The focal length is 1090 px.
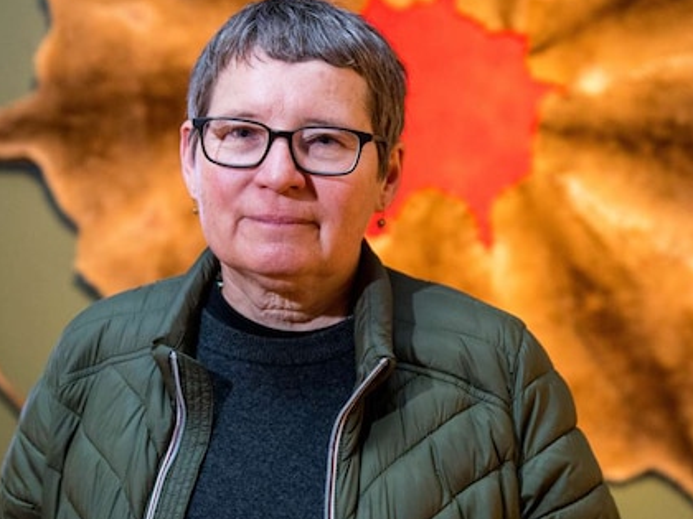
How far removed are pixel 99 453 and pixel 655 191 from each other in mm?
943

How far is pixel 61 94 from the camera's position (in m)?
1.58

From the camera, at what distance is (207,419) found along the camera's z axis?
91cm

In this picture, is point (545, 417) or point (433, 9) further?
point (433, 9)

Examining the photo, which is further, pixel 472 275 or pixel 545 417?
pixel 472 275

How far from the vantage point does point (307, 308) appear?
3.14 feet

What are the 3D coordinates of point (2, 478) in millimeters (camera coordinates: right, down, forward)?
(-313, 200, 1022)

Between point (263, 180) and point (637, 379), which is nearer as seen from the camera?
point (263, 180)

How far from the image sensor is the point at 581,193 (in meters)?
1.57

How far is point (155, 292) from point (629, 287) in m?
0.81

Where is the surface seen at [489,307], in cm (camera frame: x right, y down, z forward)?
(13, 4, 99)

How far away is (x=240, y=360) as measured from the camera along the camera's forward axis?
0.94 m

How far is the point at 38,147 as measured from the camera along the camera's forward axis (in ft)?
5.22

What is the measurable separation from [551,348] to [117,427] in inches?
31.8

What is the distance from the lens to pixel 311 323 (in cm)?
96

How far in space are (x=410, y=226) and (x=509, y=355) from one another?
0.66 metres

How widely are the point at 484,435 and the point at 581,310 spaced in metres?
0.71

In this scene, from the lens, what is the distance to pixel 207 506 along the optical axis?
2.87ft

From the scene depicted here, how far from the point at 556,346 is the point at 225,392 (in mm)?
770

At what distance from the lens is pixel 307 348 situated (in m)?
0.94

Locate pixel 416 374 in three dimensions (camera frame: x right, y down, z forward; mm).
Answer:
(60, 98, 926)
